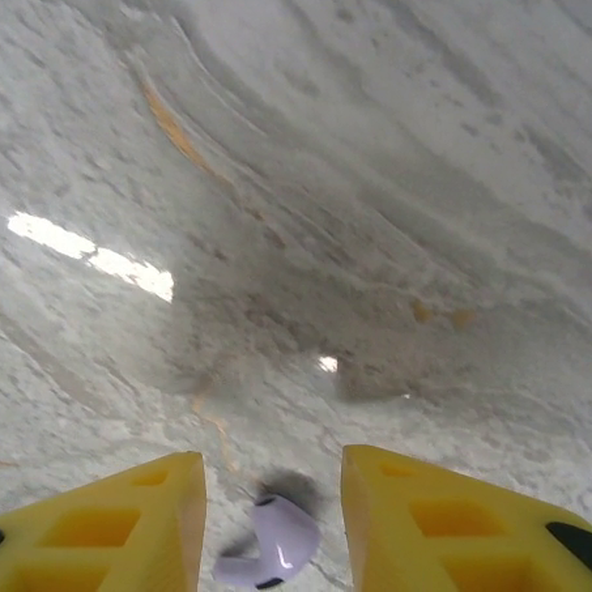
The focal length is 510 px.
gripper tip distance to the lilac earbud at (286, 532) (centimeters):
3.0
